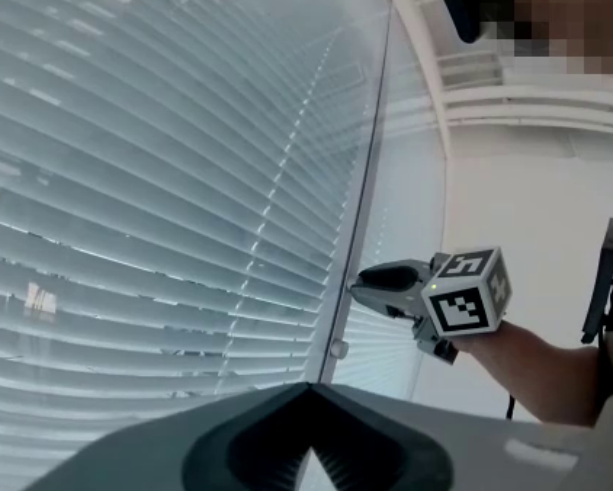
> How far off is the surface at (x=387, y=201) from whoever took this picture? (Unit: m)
0.579 m
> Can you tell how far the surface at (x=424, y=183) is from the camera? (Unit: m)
0.943 m
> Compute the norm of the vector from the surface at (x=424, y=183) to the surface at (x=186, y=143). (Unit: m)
1.020 m
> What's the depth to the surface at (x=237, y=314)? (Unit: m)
0.238 m
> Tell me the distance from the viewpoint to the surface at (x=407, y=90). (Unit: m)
0.787 m
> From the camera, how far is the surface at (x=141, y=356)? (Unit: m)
0.154 m
